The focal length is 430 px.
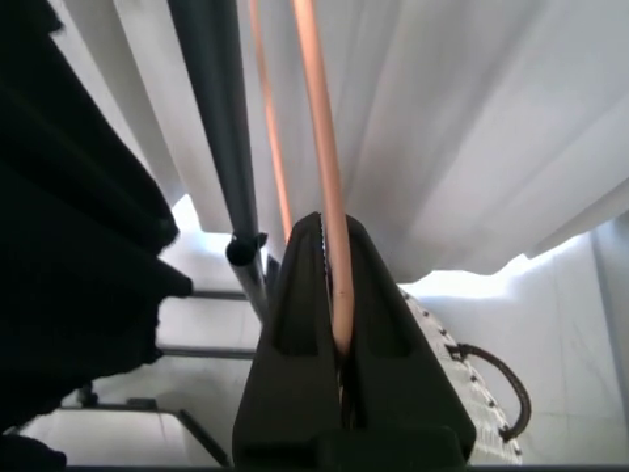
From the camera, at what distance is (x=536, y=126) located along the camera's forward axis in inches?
21.36

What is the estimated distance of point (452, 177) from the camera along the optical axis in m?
0.663

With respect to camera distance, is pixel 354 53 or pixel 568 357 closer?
pixel 354 53

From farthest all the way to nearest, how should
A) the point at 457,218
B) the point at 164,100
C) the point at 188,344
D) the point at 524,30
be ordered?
the point at 188,344 > the point at 457,218 > the point at 164,100 > the point at 524,30

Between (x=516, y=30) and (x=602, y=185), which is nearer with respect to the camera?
(x=516, y=30)

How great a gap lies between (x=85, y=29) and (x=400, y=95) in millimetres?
397

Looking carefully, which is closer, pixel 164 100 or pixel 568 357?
pixel 164 100

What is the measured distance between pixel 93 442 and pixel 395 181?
0.708 m

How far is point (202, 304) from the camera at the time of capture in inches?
41.39

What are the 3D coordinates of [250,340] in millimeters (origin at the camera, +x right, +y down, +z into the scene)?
(-158, 258, 1046)

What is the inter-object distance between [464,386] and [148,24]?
66.4 centimetres

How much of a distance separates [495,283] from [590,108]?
76.1 centimetres

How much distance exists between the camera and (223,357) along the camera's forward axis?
3.367 ft

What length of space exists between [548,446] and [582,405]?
0.142 metres

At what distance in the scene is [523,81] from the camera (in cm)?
48.2

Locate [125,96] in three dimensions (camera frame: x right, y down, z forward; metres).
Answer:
(-0.281, -0.208, 0.611)

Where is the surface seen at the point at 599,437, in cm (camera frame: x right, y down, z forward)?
(72.0, 50.9, 109.9)

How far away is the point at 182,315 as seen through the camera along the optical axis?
3.408 feet

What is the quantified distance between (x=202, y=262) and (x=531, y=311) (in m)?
0.888

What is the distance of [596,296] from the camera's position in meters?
1.196

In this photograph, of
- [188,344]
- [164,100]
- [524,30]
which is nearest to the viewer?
[524,30]

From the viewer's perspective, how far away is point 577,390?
1.125m

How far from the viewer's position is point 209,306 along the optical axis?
1052mm
